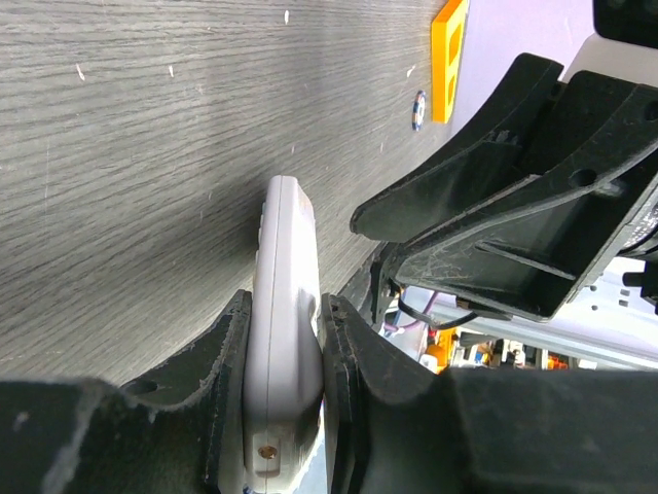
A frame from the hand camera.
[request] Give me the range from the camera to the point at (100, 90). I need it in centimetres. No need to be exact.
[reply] ~12 centimetres
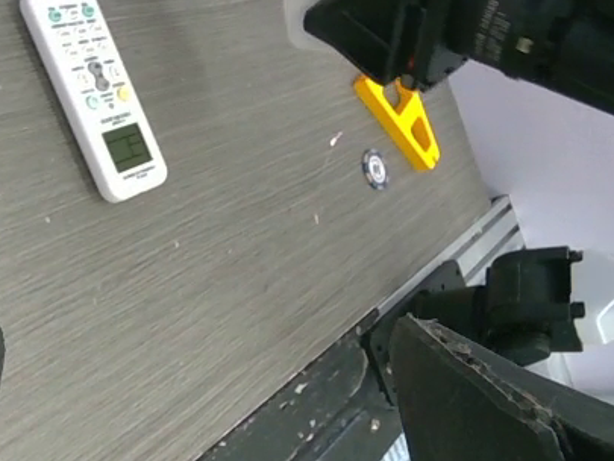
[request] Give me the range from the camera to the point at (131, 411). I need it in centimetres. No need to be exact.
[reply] ~37 centimetres
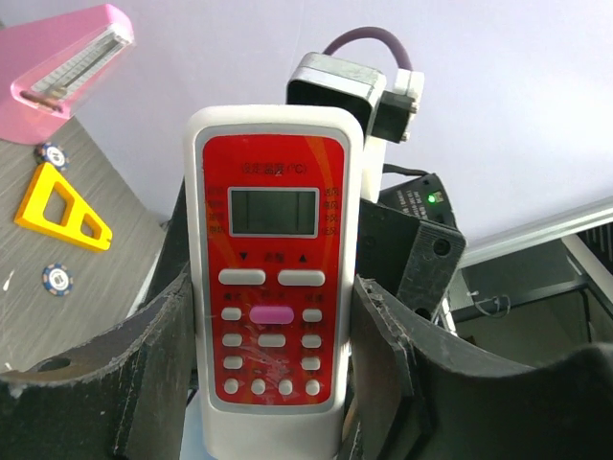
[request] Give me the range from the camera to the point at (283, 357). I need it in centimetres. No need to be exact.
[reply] ~14 centimetres
